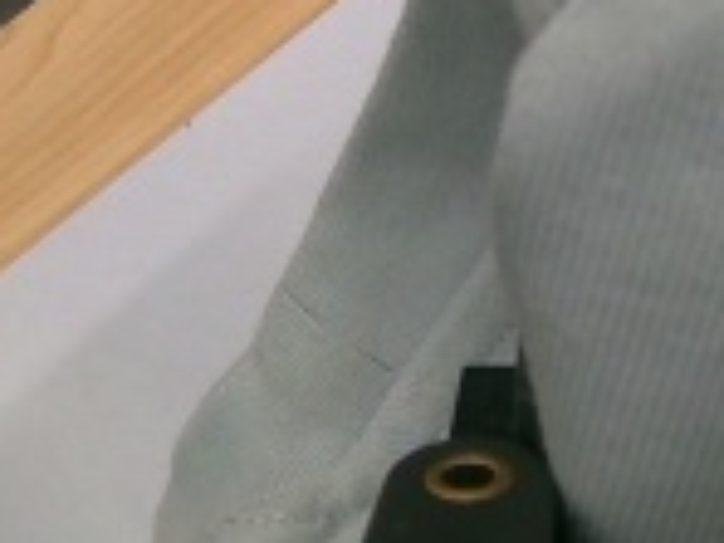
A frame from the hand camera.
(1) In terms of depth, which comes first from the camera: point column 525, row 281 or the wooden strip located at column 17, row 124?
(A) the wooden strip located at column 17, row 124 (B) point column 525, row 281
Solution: B
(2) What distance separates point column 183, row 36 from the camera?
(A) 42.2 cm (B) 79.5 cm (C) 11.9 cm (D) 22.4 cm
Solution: A
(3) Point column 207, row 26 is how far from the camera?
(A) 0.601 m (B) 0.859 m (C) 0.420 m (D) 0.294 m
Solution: C
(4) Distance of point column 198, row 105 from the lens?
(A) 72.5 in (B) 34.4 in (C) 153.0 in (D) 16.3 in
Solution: D
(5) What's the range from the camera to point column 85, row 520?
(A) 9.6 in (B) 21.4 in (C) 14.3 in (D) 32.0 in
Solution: C
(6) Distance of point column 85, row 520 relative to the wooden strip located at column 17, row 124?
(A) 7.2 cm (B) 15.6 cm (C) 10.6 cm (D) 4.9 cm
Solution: B
